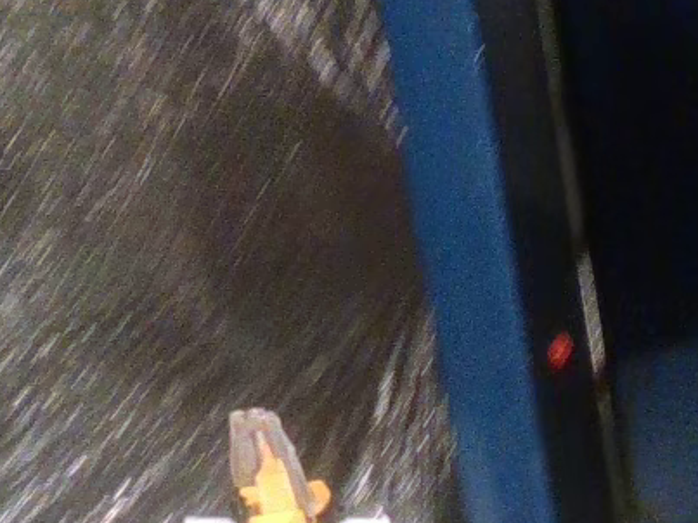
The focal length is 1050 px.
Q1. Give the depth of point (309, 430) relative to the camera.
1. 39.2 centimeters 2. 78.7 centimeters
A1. 1. 39.2 centimeters

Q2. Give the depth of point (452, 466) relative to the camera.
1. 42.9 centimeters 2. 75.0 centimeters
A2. 1. 42.9 centimeters

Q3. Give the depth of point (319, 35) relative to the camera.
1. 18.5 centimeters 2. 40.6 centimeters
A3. 2. 40.6 centimeters

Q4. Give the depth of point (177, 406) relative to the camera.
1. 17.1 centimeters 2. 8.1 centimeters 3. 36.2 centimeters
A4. 3. 36.2 centimeters

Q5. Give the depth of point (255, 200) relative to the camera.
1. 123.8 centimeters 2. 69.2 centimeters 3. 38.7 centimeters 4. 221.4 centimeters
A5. 3. 38.7 centimeters

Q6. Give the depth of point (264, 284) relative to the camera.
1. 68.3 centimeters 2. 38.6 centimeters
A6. 2. 38.6 centimeters

